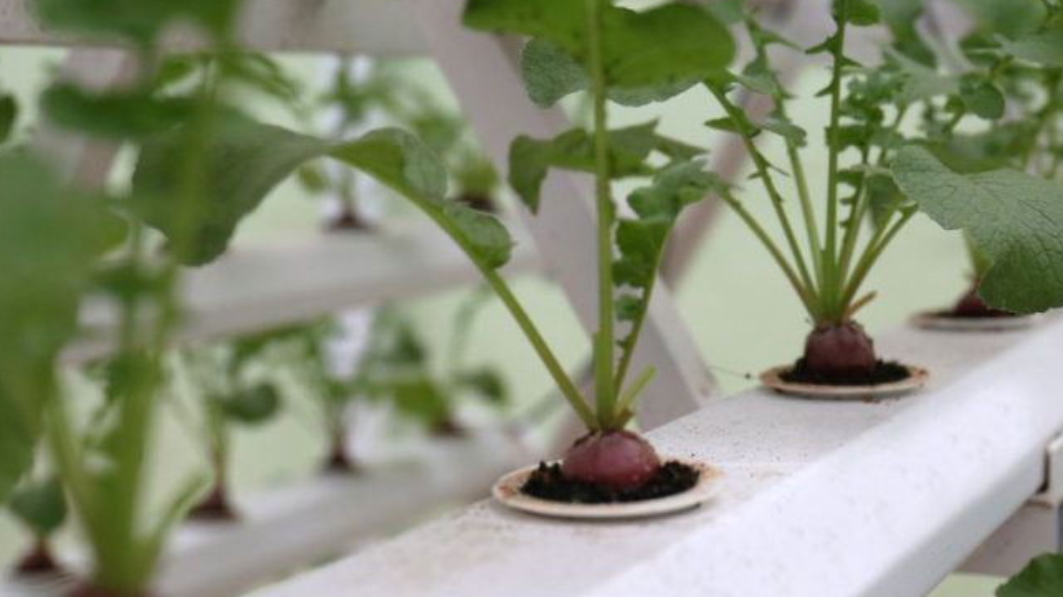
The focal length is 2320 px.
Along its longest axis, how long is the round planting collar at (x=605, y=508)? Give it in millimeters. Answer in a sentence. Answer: It's about 58 mm long.
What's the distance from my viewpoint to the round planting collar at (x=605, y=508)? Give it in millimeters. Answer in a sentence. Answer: It's roughly 599 mm from the lens.
